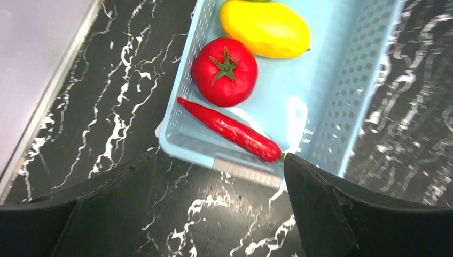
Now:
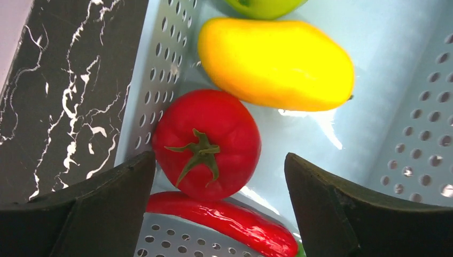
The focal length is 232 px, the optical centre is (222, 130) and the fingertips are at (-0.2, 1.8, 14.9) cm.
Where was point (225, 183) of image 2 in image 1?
[237, 90]
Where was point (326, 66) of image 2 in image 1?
[293, 27]
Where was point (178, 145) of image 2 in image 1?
[211, 65]
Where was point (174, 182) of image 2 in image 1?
[207, 89]
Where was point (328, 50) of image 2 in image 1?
[294, 18]
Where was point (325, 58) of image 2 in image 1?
[292, 22]
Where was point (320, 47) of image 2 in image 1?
[289, 16]
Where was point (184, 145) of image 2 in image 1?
[215, 65]
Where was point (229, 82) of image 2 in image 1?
[240, 33]
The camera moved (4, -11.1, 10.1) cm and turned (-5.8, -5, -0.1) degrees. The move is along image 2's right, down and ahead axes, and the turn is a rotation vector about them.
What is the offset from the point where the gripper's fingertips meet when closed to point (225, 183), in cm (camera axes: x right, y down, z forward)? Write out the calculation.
Same point in image 1: (237, 90)
Lens distortion: small
Corrected for the turn = (237, 90) rotated by (5.8, 5, 0.1) degrees = (258, 65)
Disparity in y = 65 - 183 = -118 px
Pixels from centre = 65 - 130 = -65 px
Depth = (focal length * move down - pixels from centre * move ahead) / disparity = (232 * (-11.1) - (-65) * 10.1) / (-118) = (-2575.2 - (-656.5)) / (-118) = -1918.7 / (-118) = 16.3 cm
Right of the camera = (x - centre x) * depth / focal length = (225 - 222) * 16.3 / 232 = 0.2 cm
Down from the camera = (y - centre y) * depth / focal length = (183 - 130) * 16.3 / 232 = 3.7 cm
From the fingertips = (right, down, depth) - fingertips = (0.2, 3.7, 16.3) - (-0.2, 1.8, 14.9) = (0.4, 1.9, 1.4) cm
Between the fingers? no
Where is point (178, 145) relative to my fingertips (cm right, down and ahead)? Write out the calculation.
Same point in image 1: (211, 65)
Lens distortion: small
Corrected for the turn = (211, 65) rotated by (5.8, 5, 0.1) degrees = (231, 39)
Disparity in y = 39 - 145 = -106 px
Pixels from centre = 39 - 130 = -91 px
Depth = (focal length * move down - pixels from centre * move ahead) / disparity = (232 * (-11.1) - (-91) * 10.1) / (-106) = (-2575.2 - (-919.1)) / (-106) = -1656.1 / (-106) = 15.6 cm
Right of the camera = (x - centre x) * depth / focal length = (178 - 222) * 15.6 / 232 = -3.0 cm
Down from the camera = (y - centre y) * depth / focal length = (145 - 130) * 15.6 / 232 = 1.0 cm
From the fingertips = (right, down, depth) - fingertips = (-3.0, 1.0, 15.6) - (-0.2, 1.8, 14.9) = (-2.8, -0.8, 0.7) cm
Between the fingers? maybe
